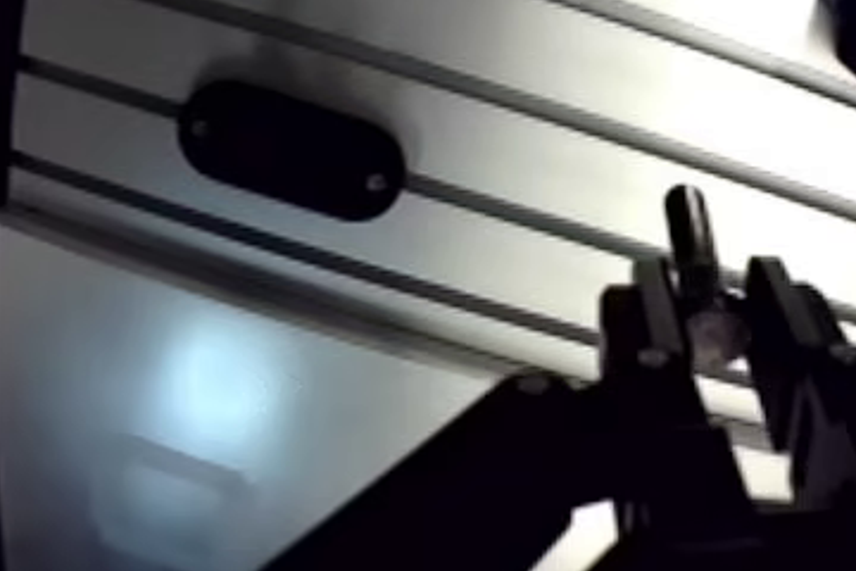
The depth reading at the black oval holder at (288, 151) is 0.38 meters.
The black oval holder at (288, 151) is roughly 0.04 meters across.
